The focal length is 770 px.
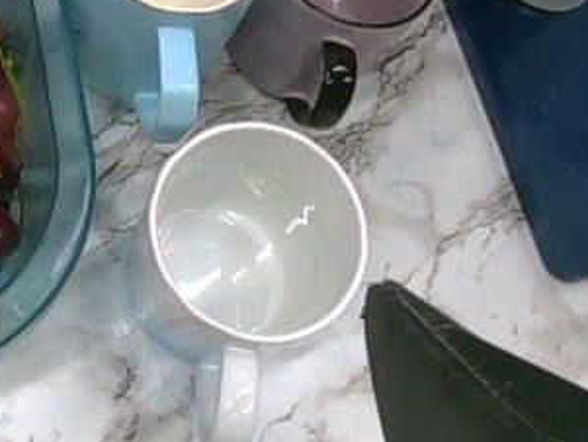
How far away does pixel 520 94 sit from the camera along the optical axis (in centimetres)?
47.0

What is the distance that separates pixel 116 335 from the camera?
34.9cm

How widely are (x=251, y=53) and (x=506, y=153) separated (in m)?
0.162

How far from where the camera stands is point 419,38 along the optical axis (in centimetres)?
46.1

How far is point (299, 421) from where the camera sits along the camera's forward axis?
367 millimetres

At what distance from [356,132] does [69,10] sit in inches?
7.15

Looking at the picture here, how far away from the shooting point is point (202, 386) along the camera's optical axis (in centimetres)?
31.1

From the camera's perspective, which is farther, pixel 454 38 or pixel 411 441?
pixel 454 38

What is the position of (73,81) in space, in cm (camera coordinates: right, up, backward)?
(-8.6, 5.4, -29.0)

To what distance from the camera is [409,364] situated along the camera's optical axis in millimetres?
121

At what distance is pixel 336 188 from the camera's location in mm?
314

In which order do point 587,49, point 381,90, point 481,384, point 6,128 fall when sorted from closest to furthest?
point 481,384
point 6,128
point 381,90
point 587,49

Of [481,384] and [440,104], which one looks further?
[440,104]

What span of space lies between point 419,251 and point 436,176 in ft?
0.152

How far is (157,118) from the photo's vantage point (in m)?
0.292

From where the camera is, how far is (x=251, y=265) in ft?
1.251

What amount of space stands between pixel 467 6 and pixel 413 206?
0.465 feet

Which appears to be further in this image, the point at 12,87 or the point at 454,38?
the point at 454,38

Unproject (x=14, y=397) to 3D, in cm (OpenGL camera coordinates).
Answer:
(-12.2, -7.8, -32.6)

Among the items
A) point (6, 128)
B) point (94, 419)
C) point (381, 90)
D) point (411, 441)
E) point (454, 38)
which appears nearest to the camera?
point (411, 441)

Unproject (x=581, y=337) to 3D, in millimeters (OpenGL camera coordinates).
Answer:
(154, -63, -434)

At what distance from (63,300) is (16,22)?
12.6 centimetres
